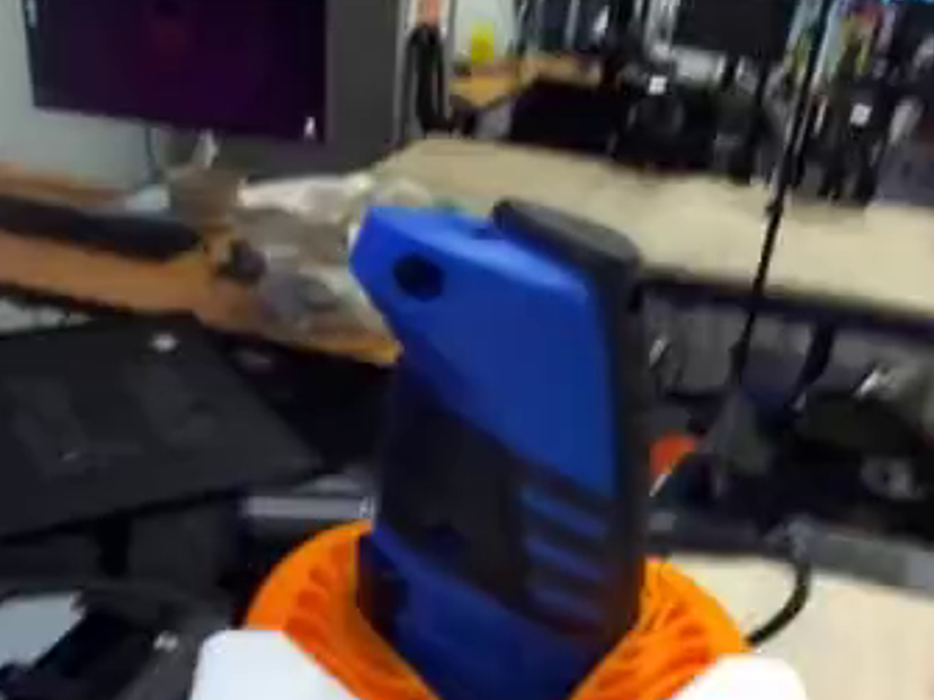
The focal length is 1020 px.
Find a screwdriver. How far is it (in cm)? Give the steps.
Pixel: (500, 542)
Edges: (373, 526), (644, 519)
Size in pixels = sqrt((644 - 373)**2 + (526 - 519)**2) = 271 px
Actual size ~ 4.3 cm
Depth = focal length * actual size / size in pixels = 1020 * 4.3 / 271 = 16.2 cm
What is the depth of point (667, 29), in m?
4.25
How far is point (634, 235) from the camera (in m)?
2.04
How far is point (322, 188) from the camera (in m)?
1.48
